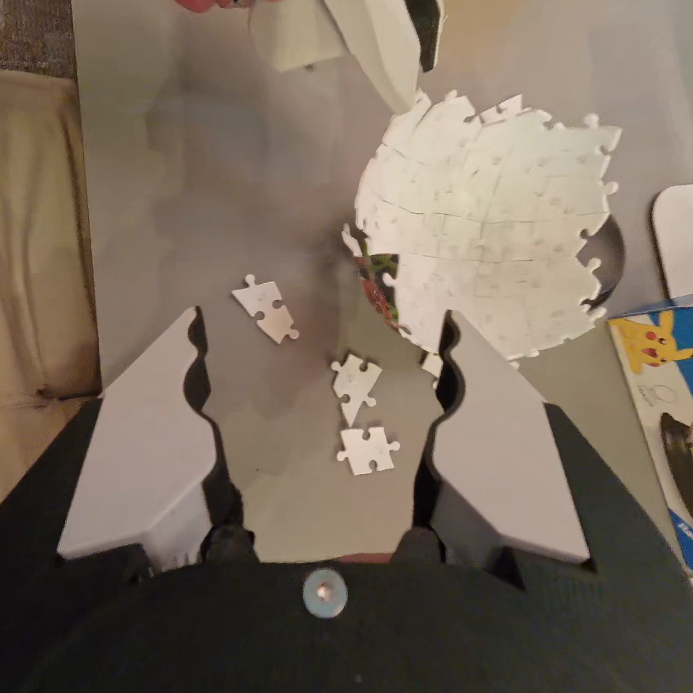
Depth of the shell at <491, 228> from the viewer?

It's 8.6 in away.

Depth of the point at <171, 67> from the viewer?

It's 8.3 in away.

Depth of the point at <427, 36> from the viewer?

It's 6.6 in away.

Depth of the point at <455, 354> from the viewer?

It's 4.2 in away.

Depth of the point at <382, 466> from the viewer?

It's 8.9 in away.

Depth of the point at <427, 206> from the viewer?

It's 8.3 in away.

